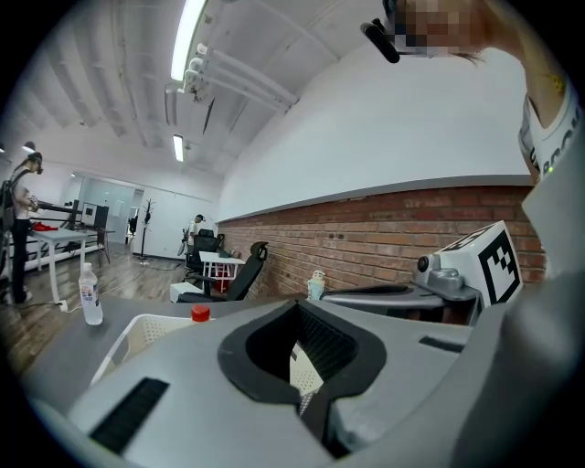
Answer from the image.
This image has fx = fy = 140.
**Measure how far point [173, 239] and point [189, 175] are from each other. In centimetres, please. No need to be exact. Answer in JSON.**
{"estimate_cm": 213}

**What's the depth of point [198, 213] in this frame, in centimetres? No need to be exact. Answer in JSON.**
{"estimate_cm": 405}

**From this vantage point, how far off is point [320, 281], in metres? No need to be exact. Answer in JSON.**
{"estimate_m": 0.78}

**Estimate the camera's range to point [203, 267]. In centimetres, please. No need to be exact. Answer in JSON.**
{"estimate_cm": 239}

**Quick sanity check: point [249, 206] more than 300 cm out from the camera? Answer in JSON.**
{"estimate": false}

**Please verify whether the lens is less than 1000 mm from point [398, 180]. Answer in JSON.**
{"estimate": true}

